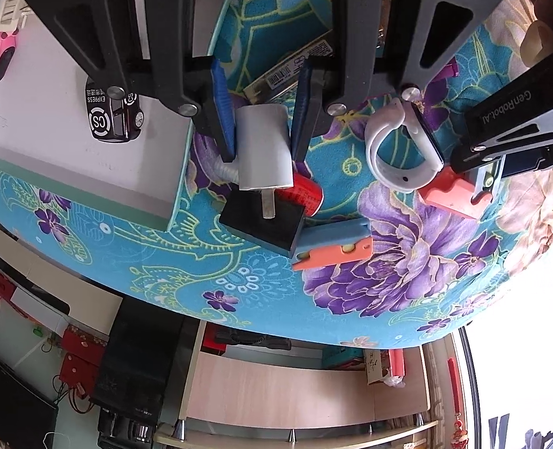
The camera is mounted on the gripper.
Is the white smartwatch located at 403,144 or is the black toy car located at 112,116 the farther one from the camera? Looking at the white smartwatch located at 403,144 and the black toy car located at 112,116, the one further back is the white smartwatch.
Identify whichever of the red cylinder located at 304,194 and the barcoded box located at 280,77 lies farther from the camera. When the red cylinder located at 304,194 and the barcoded box located at 280,77 are compared by camera distance, the farther is the red cylinder.
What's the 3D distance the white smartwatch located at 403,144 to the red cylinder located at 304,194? distance from the white smartwatch located at 403,144 to the red cylinder located at 304,194 is roughly 3.0in
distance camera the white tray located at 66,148 Measured from the camera, the white tray located at 66,148 is 5.7in away.
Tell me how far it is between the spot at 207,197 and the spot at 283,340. Straight-line distance, the spot at 207,197 to the spot at 283,340: 45.8in.
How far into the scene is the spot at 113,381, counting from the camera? Relative to the camera, the spot at 113,381 sits at a depth of 28.5in.
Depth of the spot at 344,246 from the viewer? From where the picture was taken, the spot at 344,246 is about 7.4in away.
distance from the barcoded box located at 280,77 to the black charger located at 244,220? Taking depth into account, the barcoded box located at 280,77 and the black charger located at 244,220 are 3.5in apart.
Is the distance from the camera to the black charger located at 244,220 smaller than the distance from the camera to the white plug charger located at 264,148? No.
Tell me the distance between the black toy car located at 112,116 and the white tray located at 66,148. Straight-line distance, the black toy car located at 112,116 to the white tray located at 66,148: 3.8in.
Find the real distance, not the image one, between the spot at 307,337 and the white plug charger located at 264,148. Straight-line distance, the spot at 307,337 to the white plug charger located at 264,148: 13.2in.
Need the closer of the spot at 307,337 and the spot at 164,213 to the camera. Of the spot at 307,337 and the spot at 164,213, the camera is closer to the spot at 164,213.
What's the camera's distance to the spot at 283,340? In this image, the depth of the spot at 283,340 is roughly 45.8in.
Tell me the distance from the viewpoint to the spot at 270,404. The spot at 270,404 is at a depth of 42.3in.
